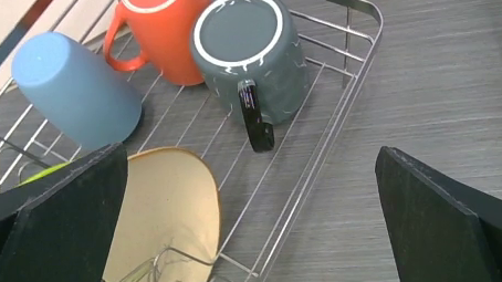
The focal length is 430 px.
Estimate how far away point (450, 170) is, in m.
0.363
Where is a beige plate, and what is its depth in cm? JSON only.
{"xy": [170, 208], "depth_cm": 29.4}
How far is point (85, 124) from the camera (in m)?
0.369
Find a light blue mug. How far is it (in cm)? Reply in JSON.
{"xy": [64, 79], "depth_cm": 33.4}
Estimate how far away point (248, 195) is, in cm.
39.1
